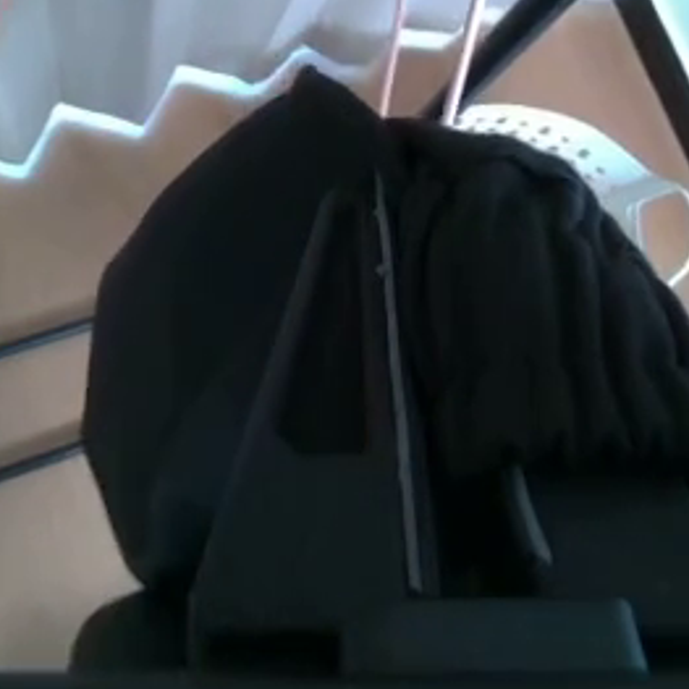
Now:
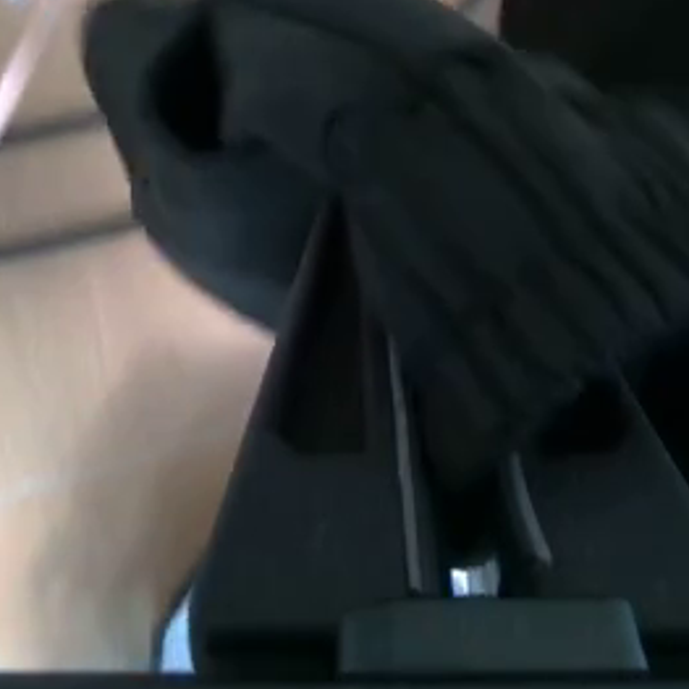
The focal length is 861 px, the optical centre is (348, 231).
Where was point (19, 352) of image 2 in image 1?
out of view
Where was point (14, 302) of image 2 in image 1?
out of view
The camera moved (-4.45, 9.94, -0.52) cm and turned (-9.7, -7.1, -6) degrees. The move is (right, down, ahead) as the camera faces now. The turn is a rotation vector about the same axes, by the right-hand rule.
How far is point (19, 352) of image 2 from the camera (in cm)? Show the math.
Same point in image 1: out of view, so can't triangulate
Depth by eye ~ 122.2 cm
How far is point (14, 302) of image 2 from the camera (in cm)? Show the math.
Same point in image 1: out of view, so can't triangulate
Depth by eye ~ 122.8 cm
